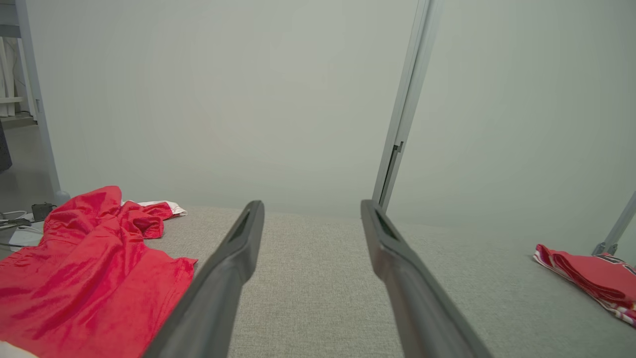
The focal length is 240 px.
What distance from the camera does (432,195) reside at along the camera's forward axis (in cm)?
83.1

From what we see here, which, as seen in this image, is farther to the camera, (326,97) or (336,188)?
(336,188)

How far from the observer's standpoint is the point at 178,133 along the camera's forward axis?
675 mm

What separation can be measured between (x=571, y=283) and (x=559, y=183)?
0.65 metres

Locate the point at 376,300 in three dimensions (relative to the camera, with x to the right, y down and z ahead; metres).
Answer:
(0.070, 0.150, 0.292)

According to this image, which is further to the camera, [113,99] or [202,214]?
[113,99]

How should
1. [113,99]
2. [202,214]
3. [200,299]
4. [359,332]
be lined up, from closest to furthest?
[200,299] → [359,332] → [202,214] → [113,99]

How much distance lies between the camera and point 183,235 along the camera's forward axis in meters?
0.37

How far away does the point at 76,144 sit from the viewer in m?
0.66

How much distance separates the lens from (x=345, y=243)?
40.3 centimetres

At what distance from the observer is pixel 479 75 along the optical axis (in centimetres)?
70.3

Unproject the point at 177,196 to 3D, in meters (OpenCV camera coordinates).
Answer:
(-0.422, 0.067, 0.736)

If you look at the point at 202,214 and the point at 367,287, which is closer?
the point at 367,287

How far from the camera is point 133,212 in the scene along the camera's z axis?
362mm

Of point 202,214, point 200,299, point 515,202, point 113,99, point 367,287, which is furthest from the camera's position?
point 515,202

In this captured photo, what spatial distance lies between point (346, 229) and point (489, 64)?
660mm

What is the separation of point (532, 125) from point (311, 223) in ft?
2.62

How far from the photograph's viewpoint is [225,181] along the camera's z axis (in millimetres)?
737

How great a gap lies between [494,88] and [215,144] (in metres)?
0.83

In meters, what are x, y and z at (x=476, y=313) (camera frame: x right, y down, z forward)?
(0.193, 0.169, 0.291)

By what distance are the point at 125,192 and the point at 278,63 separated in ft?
1.92

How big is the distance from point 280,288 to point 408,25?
0.70 m

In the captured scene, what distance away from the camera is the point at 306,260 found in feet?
1.13
